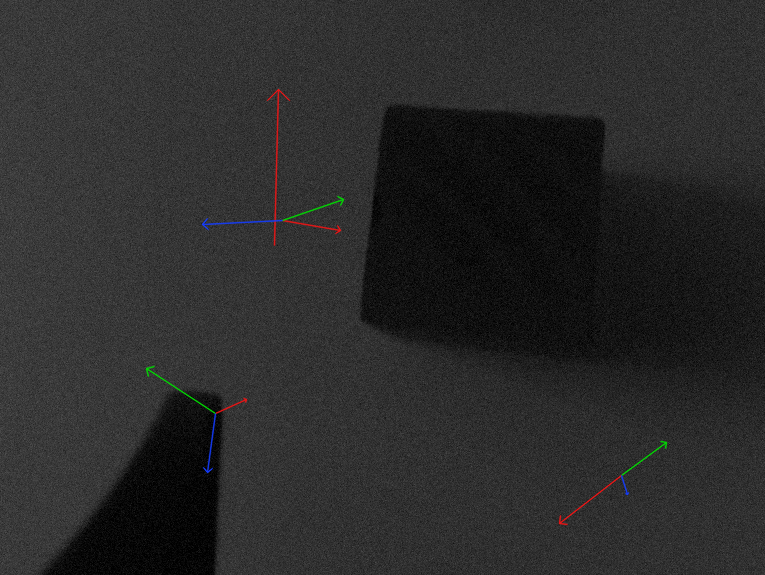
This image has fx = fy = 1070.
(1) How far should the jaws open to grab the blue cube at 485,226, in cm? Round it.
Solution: About 5 cm
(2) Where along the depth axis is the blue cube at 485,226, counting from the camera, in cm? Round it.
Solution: About 24 cm
